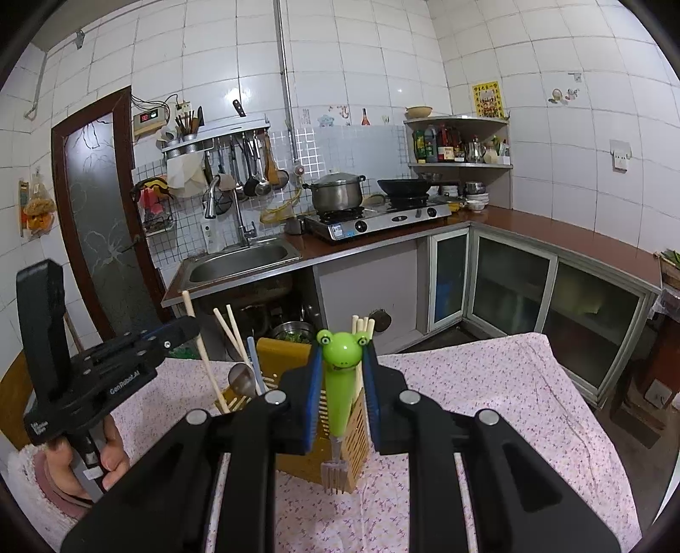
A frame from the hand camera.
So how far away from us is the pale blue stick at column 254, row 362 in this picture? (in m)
Depth: 0.295 m.
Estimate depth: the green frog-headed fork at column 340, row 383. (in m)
Its depth is about 0.119 m.
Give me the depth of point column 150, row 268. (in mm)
It's roughly 1234 mm from the lens.
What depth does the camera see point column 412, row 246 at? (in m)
1.266 m or so.
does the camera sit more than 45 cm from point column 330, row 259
Yes
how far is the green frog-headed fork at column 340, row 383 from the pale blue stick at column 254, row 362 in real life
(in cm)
About 21.1 cm.
